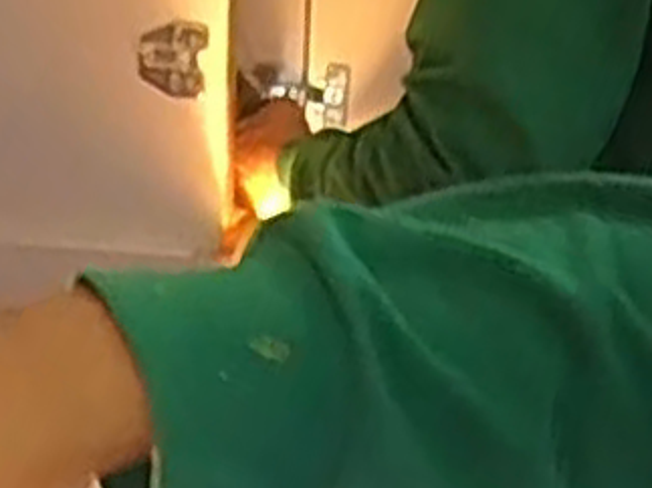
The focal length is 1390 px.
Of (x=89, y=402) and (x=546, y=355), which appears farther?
(x=546, y=355)

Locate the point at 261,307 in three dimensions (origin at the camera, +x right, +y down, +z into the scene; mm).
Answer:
(-15, 15, 333)

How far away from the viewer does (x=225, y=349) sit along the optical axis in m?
0.325

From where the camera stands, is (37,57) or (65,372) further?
(37,57)

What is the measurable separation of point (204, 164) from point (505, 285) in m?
0.766

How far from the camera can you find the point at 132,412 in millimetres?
315

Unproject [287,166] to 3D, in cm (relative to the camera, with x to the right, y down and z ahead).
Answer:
(-2.8, -5.7, 102.8)

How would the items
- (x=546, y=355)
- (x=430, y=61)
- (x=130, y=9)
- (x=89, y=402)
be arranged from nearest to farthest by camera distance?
(x=89, y=402) < (x=546, y=355) < (x=430, y=61) < (x=130, y=9)

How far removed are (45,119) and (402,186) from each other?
12.84 inches

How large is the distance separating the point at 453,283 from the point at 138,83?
75.4 centimetres

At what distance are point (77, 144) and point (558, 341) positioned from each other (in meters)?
0.775

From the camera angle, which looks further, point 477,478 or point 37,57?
point 37,57

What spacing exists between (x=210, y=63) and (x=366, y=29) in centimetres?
30.7

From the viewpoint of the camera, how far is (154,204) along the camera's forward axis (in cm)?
109.6

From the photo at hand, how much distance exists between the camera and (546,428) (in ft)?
1.160

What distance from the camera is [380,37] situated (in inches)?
52.72

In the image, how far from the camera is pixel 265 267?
13.72 inches

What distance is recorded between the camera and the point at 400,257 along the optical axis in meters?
0.350

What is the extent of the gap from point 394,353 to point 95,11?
29.98 inches

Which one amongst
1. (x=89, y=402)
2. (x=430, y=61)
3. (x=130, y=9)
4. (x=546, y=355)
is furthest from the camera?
(x=130, y=9)

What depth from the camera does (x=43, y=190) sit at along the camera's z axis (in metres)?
1.086

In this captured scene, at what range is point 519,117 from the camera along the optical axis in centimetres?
86.1

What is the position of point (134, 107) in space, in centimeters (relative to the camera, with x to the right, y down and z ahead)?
(-14.5, -10.4, 107.9)
